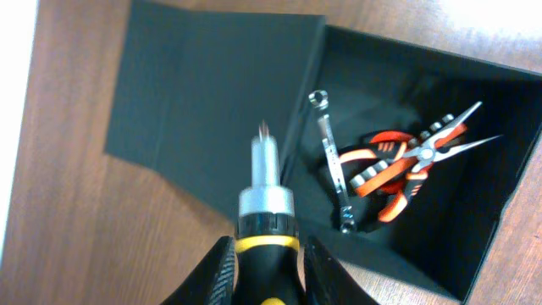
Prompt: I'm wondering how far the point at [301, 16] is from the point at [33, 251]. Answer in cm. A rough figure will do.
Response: 49 cm.

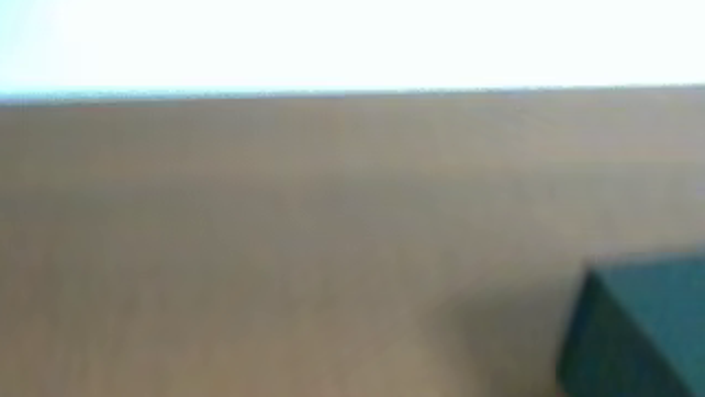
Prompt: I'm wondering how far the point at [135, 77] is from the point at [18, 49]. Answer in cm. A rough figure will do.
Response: 11 cm.

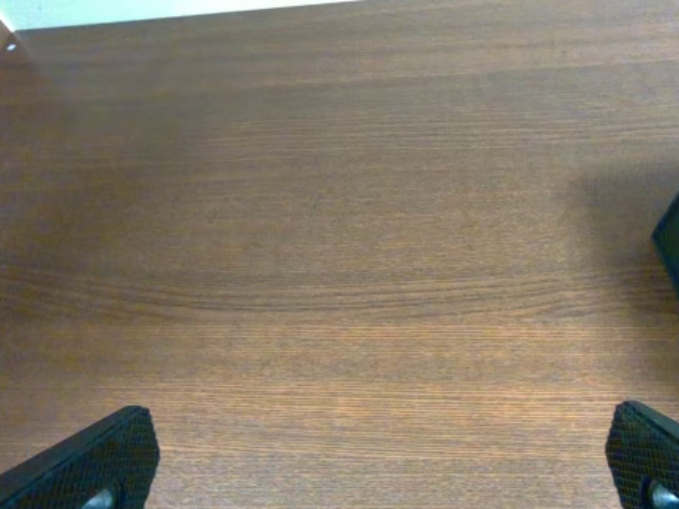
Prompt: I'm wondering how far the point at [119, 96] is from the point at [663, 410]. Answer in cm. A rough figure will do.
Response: 61 cm.

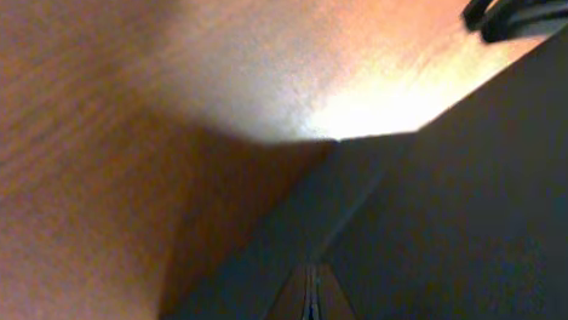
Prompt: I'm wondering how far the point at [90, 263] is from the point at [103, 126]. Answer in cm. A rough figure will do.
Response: 8 cm.

